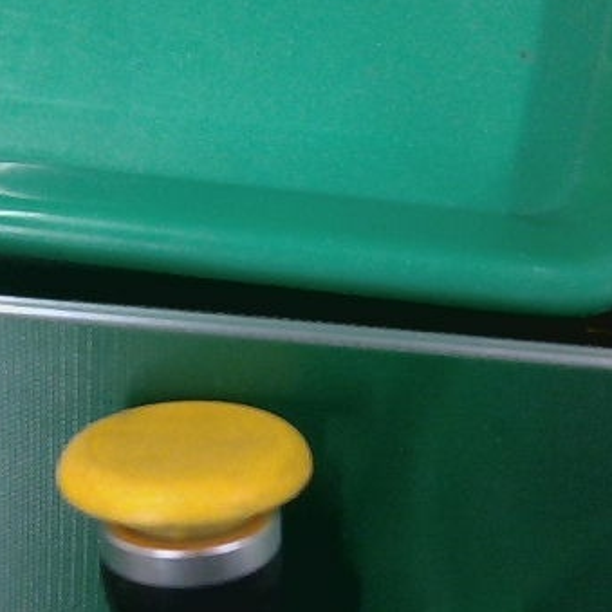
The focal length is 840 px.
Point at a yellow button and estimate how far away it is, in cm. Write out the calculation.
Pixel: (179, 468)
Edges: (58, 470), (311, 470)
Size in pixels = 311 − 58 = 253 px
True size ≈ 4.1 cm
Distance from the camera = focal length × true size / size in pixels = 840 × 4.1 / 253 = 13.6 cm
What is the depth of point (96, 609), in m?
0.155
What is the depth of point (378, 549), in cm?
15.0
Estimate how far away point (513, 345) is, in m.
0.147
